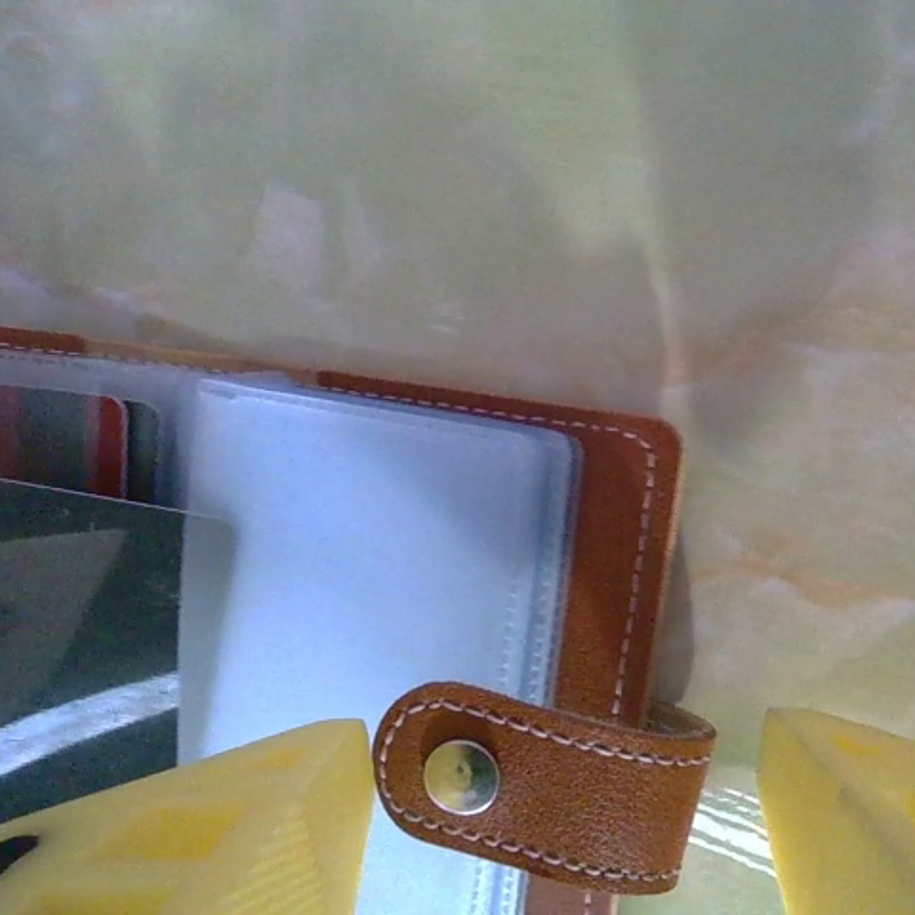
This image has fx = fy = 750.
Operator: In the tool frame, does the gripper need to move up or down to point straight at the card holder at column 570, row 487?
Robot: To aim directly at the card holder at column 570, row 487, the end effector must shift, in its own frame, up.
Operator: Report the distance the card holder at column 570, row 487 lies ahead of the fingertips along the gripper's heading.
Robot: Measured along the approach axis, the fingertips are short of the card holder at column 570, row 487 by 21 millimeters.
